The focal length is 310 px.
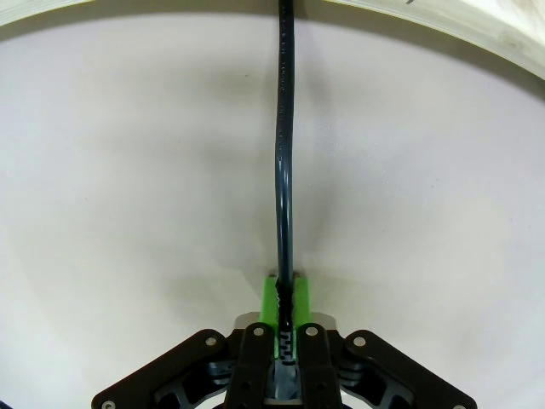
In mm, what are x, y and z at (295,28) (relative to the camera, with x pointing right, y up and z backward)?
(10, 82, -122)

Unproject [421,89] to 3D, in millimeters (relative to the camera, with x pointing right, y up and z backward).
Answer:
(71, 58, -127)

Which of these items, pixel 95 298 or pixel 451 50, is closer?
pixel 451 50

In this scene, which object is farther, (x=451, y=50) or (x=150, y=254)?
(x=150, y=254)

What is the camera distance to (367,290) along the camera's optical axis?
15.8 cm

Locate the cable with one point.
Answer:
(283, 170)

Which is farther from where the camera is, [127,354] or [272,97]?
[127,354]

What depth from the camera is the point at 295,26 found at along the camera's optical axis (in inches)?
4.80

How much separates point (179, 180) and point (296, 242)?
0.07 meters

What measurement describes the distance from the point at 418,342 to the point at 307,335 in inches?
4.42

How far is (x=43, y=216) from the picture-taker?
15.2 centimetres

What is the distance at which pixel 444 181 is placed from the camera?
140 millimetres

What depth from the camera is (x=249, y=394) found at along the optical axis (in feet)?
0.24

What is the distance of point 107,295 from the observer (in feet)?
0.54

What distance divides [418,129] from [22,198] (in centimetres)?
23.0

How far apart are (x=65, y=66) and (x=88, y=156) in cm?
5.4

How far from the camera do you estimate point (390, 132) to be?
0.13 meters

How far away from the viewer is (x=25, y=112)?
134 millimetres
